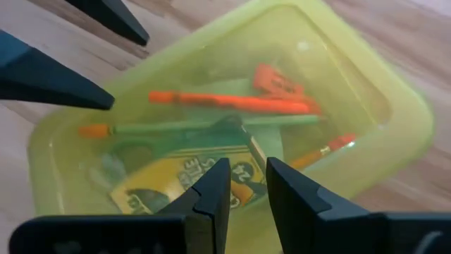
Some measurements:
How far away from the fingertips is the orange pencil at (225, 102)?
About 107 mm from the orange pencil at (225, 102).
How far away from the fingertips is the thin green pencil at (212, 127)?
About 100 mm from the thin green pencil at (212, 127).
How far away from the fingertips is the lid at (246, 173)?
About 91 mm from the lid at (246, 173).
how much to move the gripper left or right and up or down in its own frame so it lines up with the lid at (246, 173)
In the end effector's frame, pointing the fingers straight at the lid at (246, 173) calls for a shift of 5 mm right and 51 mm down.
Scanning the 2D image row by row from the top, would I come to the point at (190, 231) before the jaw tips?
No.
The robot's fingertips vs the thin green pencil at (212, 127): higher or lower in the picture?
The robot's fingertips are lower in the picture.
